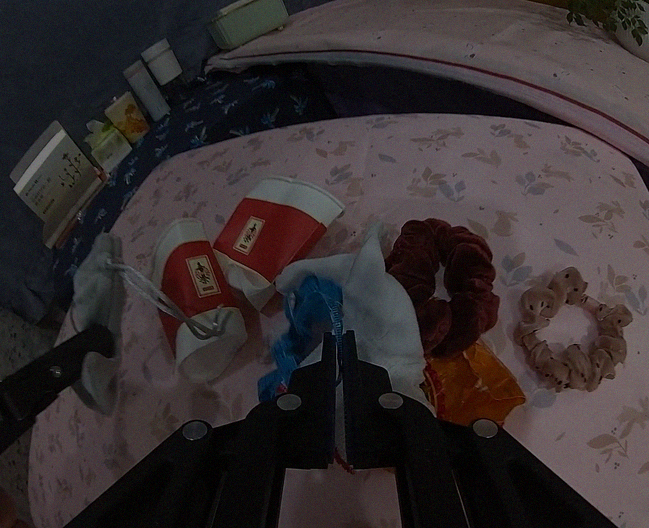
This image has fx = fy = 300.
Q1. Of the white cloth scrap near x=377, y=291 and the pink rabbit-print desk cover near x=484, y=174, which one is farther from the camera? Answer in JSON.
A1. {"value": "pink rabbit-print desk cover"}

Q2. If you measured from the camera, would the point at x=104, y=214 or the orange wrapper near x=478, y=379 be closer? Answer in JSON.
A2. {"value": "orange wrapper near x=478, y=379"}

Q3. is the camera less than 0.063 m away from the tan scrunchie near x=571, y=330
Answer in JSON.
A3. {"value": false}

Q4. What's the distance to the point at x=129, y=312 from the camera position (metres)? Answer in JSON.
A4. {"value_m": 0.260}

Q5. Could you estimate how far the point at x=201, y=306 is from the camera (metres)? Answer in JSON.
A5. {"value_m": 0.161}

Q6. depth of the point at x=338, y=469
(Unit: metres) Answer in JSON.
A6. {"value_m": 0.134}

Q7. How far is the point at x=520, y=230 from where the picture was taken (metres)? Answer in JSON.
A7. {"value_m": 0.175}

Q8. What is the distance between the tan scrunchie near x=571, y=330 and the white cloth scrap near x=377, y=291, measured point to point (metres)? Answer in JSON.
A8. {"value_m": 0.124}

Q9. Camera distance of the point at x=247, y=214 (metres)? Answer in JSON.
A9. {"value_m": 0.217}

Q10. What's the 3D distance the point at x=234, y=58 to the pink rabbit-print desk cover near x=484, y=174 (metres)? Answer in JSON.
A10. {"value_m": 0.667}

